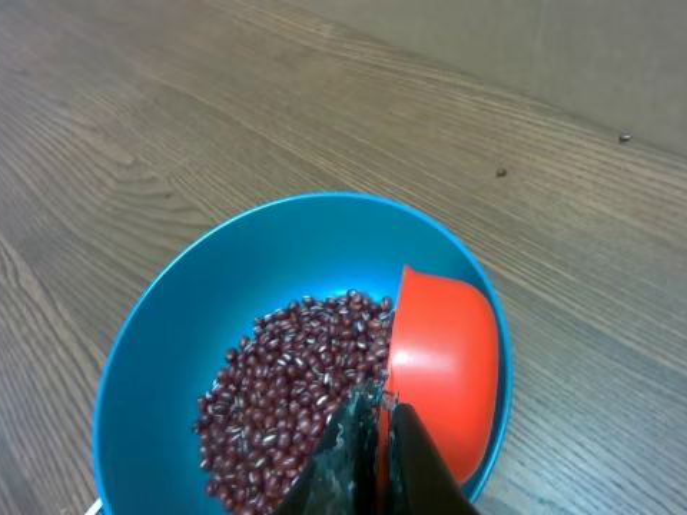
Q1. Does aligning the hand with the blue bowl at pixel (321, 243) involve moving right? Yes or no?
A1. No.

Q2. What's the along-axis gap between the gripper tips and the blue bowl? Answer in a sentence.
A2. Counting only the direction the gripper points, the blue bowl is ahead of the jaw tips by 6.1 in.

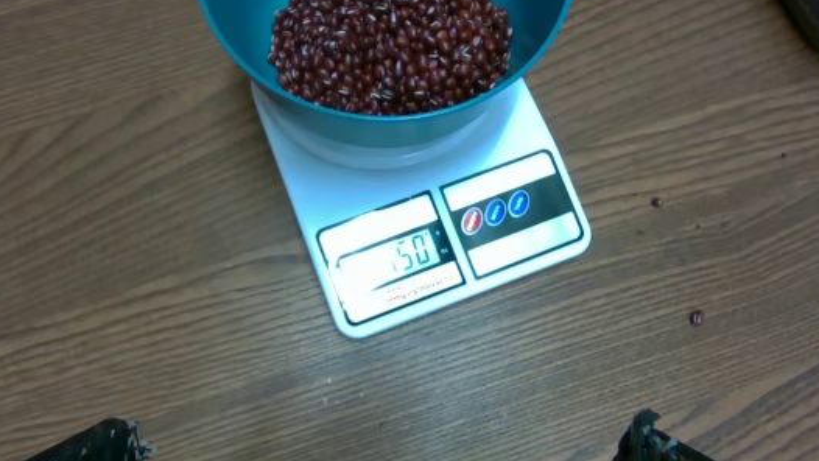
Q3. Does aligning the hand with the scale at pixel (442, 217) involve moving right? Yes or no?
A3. Yes.

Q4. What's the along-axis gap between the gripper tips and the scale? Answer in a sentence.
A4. Counting only the direction the gripper points, the scale is ahead of the jaw tips by 7.7 in.

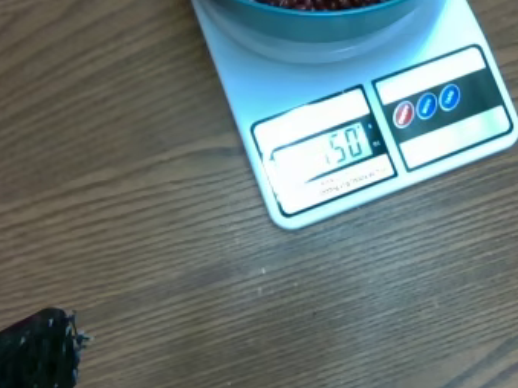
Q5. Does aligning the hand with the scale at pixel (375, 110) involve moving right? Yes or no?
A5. Yes.

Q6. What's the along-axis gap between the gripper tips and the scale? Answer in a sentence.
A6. Counting only the direction the gripper points, the scale is ahead of the jaw tips by 7.7 in.

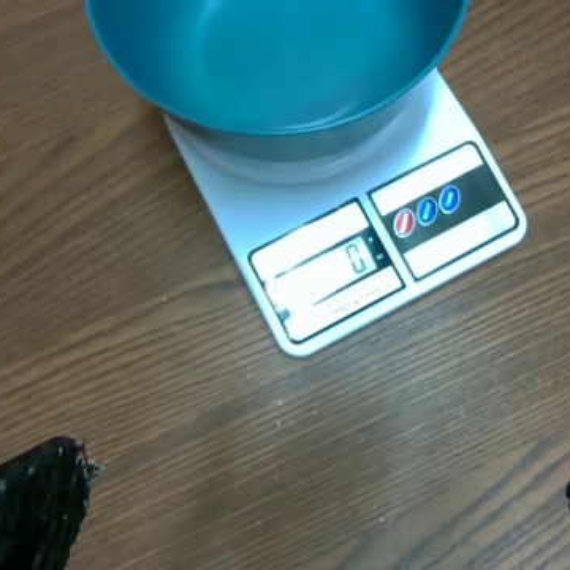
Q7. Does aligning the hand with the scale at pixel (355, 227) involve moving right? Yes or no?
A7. Yes.

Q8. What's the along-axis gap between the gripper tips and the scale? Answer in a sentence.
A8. Counting only the direction the gripper points, the scale is ahead of the jaw tips by 7.6 in.

